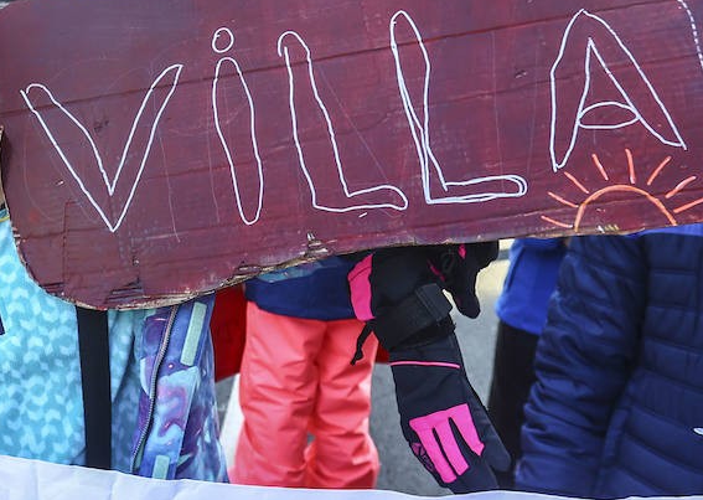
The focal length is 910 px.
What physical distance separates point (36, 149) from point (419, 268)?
0.59m

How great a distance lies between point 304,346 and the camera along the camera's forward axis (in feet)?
9.88

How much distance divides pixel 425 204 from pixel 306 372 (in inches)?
71.3

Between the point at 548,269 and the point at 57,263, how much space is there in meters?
1.86

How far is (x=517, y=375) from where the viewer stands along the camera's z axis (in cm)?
299

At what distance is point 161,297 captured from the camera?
4.19 feet

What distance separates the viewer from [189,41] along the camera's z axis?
1.33 meters

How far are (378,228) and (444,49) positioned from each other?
27 centimetres

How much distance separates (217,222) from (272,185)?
0.10 meters

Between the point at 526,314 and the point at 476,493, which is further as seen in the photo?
the point at 526,314

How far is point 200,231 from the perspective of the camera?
1324 millimetres

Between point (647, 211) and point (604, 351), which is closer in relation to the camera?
point (647, 211)

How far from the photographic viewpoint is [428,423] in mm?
1304

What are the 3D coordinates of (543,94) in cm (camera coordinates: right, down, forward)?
(25, -21, 131)

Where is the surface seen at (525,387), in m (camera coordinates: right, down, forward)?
(0.51, 0.42, 2.98)

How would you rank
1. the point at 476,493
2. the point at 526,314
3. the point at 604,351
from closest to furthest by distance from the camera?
1. the point at 476,493
2. the point at 604,351
3. the point at 526,314

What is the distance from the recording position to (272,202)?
1.34 metres

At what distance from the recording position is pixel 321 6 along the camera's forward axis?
1329 millimetres

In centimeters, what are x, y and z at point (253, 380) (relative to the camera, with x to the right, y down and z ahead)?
(-34, 44, 311)

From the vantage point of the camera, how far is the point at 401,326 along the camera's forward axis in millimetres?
1327

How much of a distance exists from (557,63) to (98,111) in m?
0.65

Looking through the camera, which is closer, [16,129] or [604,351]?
[16,129]

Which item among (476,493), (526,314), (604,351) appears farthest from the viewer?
(526,314)
